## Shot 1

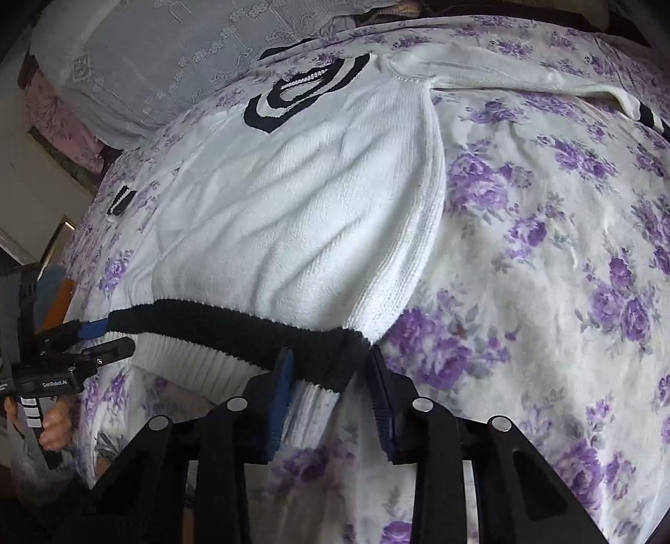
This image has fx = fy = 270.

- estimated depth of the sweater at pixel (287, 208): 16.7cm
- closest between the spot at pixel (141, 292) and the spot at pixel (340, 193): The spot at pixel (340, 193)
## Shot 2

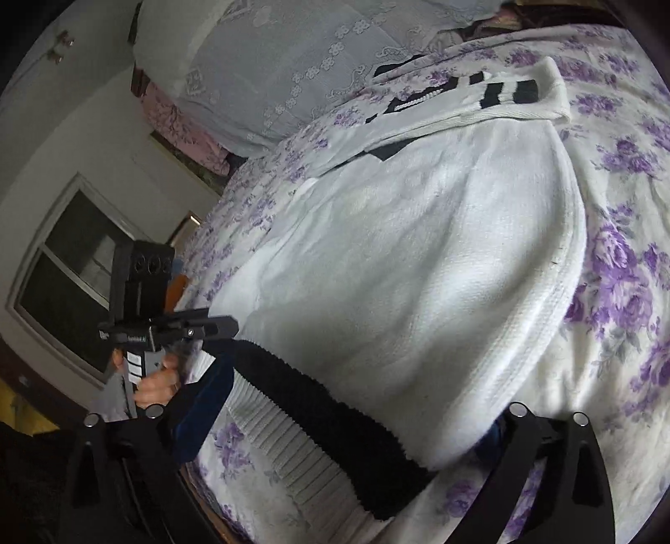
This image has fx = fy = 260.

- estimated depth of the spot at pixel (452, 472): 6.4cm
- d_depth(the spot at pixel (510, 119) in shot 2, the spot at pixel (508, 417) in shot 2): 9.4cm
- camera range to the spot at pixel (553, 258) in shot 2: 8.3cm
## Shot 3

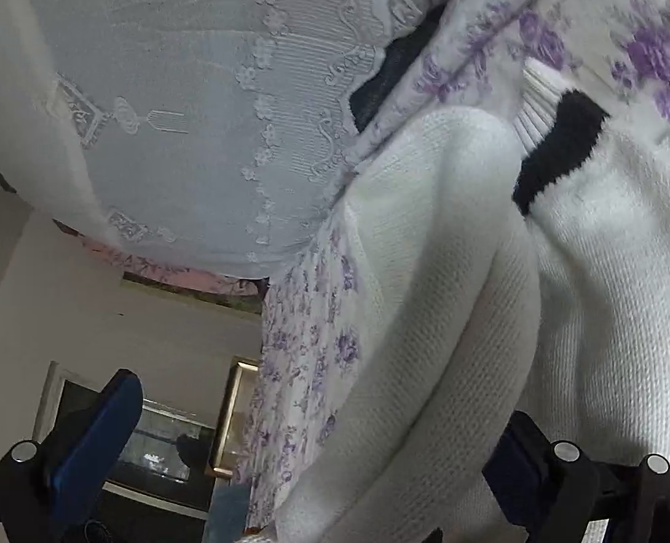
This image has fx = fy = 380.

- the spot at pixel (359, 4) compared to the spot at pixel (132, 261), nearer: The spot at pixel (359, 4)
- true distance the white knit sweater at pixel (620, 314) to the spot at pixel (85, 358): 213.9cm
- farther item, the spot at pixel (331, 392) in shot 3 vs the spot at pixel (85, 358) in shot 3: The spot at pixel (85, 358) in shot 3
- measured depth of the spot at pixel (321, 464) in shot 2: 9.3cm
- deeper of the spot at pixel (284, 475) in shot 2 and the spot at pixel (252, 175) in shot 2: The spot at pixel (252, 175) in shot 2
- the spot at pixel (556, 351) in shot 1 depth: 7.6cm
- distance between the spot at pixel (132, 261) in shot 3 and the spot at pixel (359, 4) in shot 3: 170.2cm
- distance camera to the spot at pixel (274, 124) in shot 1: 28.0cm
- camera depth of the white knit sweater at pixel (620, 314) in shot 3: 9.9cm
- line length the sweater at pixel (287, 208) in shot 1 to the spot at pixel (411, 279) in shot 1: 9.2cm
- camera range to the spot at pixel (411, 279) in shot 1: 11.6cm
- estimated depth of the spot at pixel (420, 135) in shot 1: 17.1cm
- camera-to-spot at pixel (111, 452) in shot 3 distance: 7.8cm
